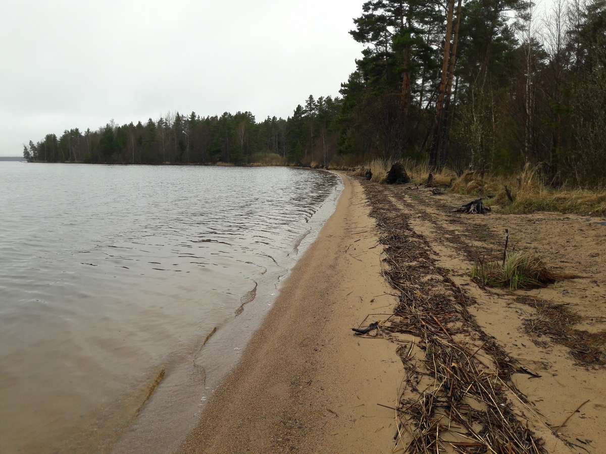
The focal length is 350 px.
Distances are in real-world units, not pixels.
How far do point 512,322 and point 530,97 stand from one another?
12.6 m

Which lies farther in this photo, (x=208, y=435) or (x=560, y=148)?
(x=560, y=148)

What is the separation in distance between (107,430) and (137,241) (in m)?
6.65

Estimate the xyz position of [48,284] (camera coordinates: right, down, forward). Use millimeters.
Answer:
(-3979, 905, 5504)

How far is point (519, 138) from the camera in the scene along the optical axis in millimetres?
13430

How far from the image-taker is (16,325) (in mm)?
4133

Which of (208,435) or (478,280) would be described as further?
(478,280)

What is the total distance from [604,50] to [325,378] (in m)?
11.7

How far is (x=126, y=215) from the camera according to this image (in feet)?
42.3

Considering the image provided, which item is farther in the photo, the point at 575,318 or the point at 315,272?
the point at 315,272

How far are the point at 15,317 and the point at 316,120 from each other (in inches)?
2666

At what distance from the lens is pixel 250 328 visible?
4.03 meters

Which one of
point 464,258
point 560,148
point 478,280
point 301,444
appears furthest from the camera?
point 560,148

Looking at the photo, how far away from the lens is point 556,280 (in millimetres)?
4125

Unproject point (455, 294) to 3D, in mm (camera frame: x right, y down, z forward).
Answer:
(1743, 772, 4027)

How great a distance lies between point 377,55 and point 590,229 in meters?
24.8

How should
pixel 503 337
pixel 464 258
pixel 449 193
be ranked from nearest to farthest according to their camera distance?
pixel 503 337, pixel 464 258, pixel 449 193

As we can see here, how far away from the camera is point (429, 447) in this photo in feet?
6.54

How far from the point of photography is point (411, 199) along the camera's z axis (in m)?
13.6

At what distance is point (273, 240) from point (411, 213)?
4.17 metres

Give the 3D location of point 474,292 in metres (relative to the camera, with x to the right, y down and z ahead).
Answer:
(1.97, 0.76, 4.05)

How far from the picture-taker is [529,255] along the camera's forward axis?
13.6 ft

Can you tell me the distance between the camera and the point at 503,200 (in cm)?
974
